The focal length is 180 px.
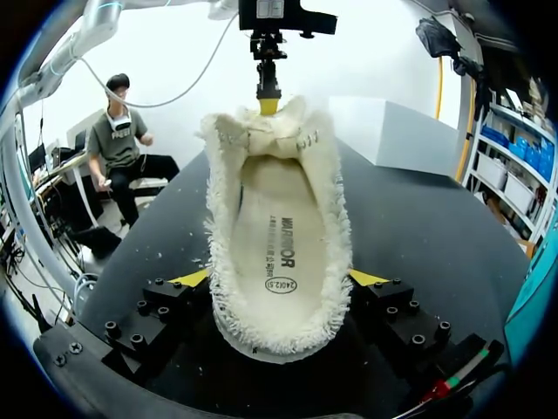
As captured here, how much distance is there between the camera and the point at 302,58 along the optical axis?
1060 mm

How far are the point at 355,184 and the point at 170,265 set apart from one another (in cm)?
25.8

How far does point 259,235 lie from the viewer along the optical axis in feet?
0.420

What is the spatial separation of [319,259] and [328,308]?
4.1 centimetres

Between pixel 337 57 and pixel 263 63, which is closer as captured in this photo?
pixel 263 63

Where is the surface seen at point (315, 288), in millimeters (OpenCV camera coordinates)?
(19, 44, 91)

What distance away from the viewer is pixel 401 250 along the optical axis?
0.477 ft

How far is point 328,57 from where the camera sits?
1.049 m

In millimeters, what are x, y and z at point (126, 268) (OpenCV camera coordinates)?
(-135, 54, 113)

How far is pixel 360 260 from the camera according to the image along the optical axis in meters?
0.139

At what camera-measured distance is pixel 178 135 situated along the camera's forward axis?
1.323 m

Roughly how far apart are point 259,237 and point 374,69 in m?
1.718

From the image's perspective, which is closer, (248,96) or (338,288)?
(338,288)

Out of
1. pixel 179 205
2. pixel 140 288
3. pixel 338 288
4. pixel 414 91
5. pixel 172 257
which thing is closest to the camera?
pixel 338 288

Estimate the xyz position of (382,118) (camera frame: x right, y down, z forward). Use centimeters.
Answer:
(20.2, -17.6, 29.5)

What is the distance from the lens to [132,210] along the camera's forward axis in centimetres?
92.9

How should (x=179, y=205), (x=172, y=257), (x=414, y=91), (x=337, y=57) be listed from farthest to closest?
(x=414, y=91) → (x=337, y=57) → (x=179, y=205) → (x=172, y=257)

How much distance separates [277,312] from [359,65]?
1.692m

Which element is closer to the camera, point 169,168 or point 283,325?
point 283,325

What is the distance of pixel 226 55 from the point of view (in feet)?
3.318

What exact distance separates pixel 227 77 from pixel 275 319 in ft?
5.015

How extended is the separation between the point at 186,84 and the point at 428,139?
157.9cm

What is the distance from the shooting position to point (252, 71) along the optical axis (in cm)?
110.9
